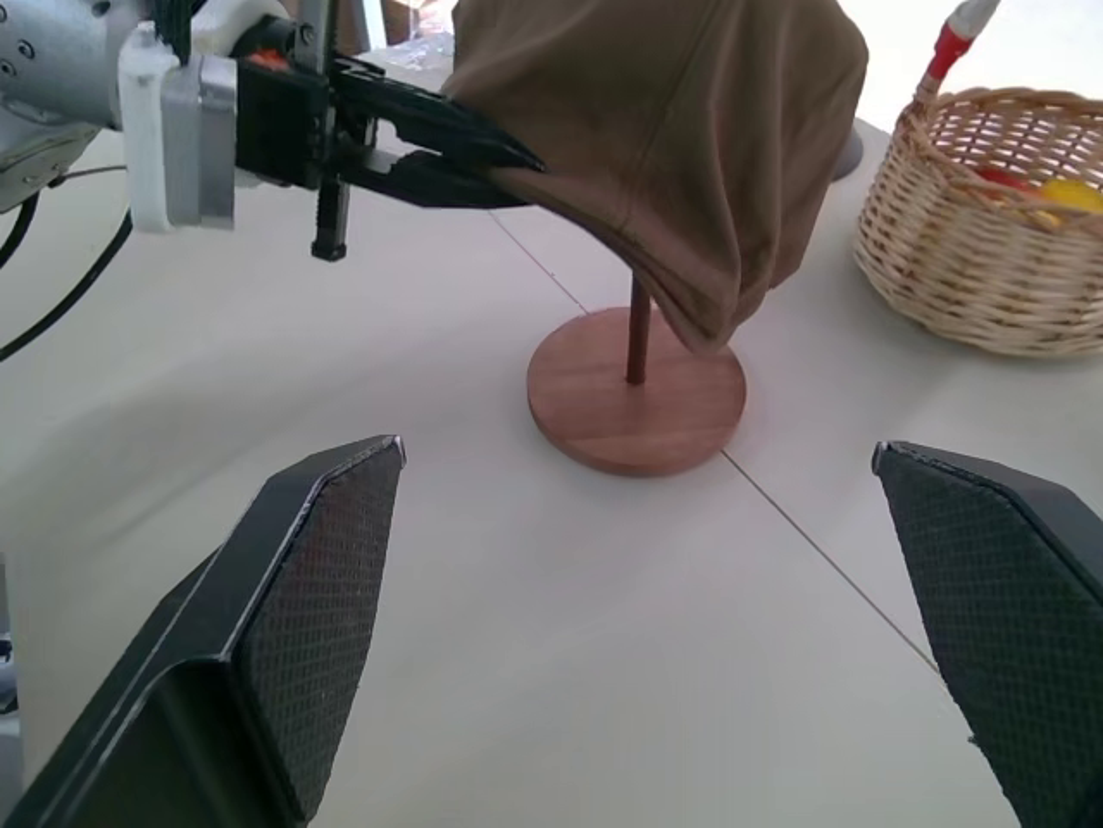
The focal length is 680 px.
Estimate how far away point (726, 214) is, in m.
0.256
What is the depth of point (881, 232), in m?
0.474
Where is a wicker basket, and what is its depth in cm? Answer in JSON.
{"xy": [991, 216], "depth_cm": 39.9}
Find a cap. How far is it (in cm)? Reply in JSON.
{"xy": [688, 128], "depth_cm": 24.4}
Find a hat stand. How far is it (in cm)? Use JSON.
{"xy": [636, 392], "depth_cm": 43.0}
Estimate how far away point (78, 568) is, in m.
0.371
